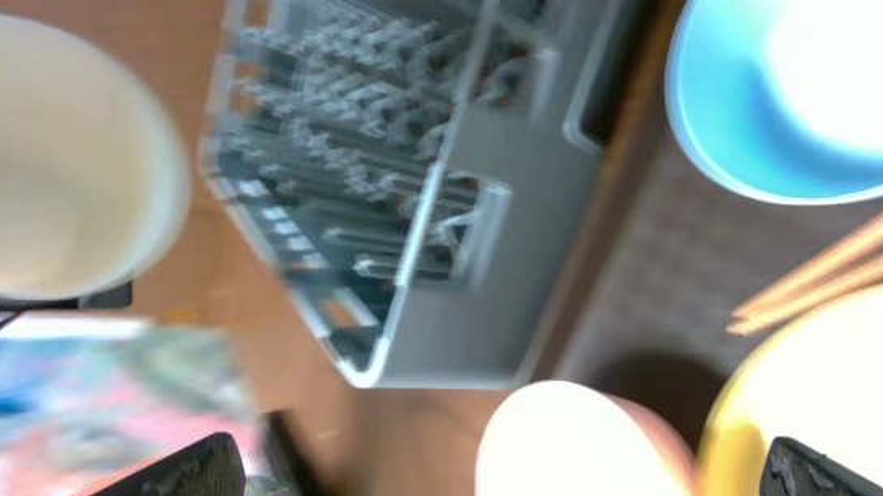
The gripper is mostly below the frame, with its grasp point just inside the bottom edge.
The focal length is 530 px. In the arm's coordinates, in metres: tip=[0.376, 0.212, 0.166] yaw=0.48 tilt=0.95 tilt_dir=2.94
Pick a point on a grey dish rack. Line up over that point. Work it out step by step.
Grey dish rack: at (400, 151)
Spot straight below the gripper: (806, 410)
Error right in the image: about -0.294 m
Error up in the image: about 0.187 m
Image right, in the arm's axes = (cos(yaw), sin(yaw)) = (cos(0.48), sin(0.48)) = (0.887, 0.462)
Image up, in the arm's axes = (-sin(yaw), cos(yaw)) = (-0.462, 0.887)
Move = error right * image right + error up * image up = -0.294 * (0.887, 0.462) + 0.187 * (-0.462, 0.887) = (-0.347, 0.030) m
New position = tip + move = (0.376, 0.212) + (-0.347, 0.030) = (0.029, 0.242) m
Distance to move = sqrt((-0.347)^2 + 0.030^2) = 0.348 m
Lined up to begin with (within 0.02 m)? 0.348 >= 0.02, so no
